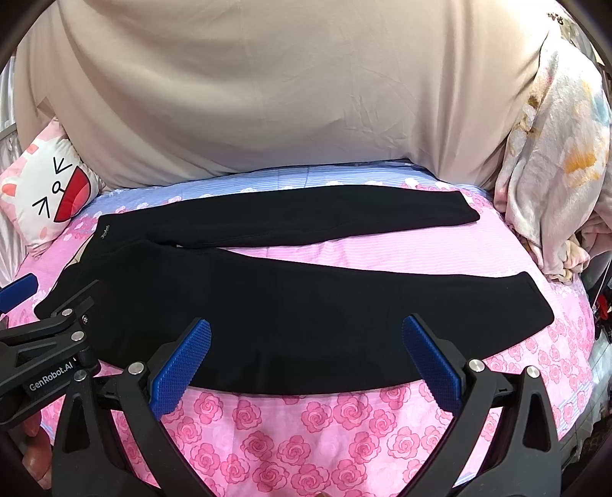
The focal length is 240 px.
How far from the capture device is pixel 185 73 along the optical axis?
30.5cm

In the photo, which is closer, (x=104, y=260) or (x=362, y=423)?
(x=362, y=423)

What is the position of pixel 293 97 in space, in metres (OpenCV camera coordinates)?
(-0.021, -0.275, 0.367)

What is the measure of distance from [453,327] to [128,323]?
0.42 metres

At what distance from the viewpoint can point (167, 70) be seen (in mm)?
293

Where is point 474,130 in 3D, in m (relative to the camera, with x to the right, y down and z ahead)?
(0.398, -0.276, 0.397)

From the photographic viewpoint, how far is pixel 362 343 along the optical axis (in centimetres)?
23.7

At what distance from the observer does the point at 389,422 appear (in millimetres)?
170

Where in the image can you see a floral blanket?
(554,172)

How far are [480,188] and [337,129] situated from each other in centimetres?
43.2

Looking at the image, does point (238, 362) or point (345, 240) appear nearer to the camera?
point (238, 362)

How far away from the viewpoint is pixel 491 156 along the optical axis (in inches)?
17.22

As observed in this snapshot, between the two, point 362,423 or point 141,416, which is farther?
point 362,423

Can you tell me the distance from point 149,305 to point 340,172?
47.9cm

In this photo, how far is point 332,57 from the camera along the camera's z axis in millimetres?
312

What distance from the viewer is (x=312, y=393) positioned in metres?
0.20

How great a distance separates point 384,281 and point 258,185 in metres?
0.36

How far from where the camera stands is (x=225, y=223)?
392mm
